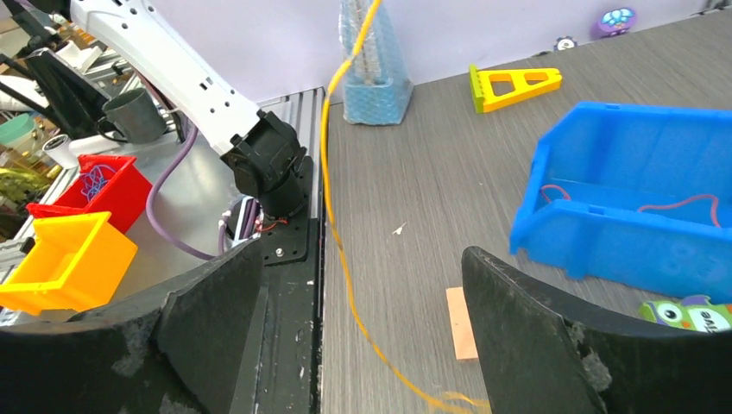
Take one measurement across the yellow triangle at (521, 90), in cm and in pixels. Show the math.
Physical size ≈ 11.9 cm
Opposite edges: (472, 89), (549, 91)
Apparent size = √((549 − 472)² + (91 − 89)²) = 77 px
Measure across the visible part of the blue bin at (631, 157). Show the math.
Physical size ≈ 17.5 cm
Opposite edges: (619, 282), (631, 105)
Apparent size = √((631 − 619)² + (282 − 105)²) = 177 px
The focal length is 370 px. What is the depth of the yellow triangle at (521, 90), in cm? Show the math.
Distance = focal length × physical size / apparent size = 370 × 11.9 / 77 = 57.2 cm
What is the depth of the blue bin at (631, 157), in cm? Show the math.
Distance = focal length × physical size / apparent size = 370 × 17.5 / 177 = 36.6 cm
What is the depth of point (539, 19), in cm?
67.2
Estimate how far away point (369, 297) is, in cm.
43.2
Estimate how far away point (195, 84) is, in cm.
39.7
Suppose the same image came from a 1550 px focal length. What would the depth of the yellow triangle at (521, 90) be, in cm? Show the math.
Distance = focal length × physical size / apparent size = 1550 × 11.9 / 77 = 239.5 cm
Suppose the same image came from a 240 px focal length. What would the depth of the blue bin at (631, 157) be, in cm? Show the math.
Distance = focal length × physical size / apparent size = 240 × 17.5 / 177 = 23.7 cm
